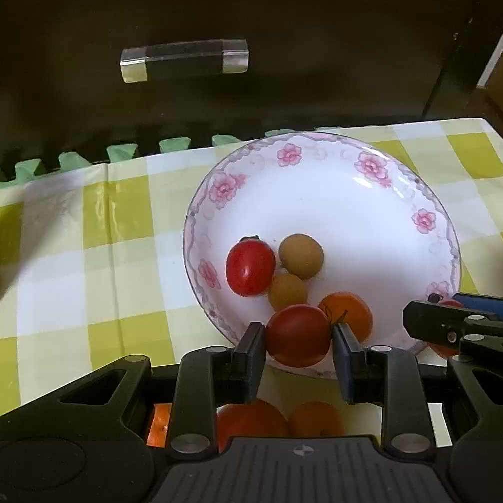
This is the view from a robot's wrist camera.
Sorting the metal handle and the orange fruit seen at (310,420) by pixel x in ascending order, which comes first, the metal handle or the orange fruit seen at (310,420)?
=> the metal handle
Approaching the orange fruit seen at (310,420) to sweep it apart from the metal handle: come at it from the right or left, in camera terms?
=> left
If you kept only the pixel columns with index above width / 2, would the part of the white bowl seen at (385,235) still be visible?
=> yes
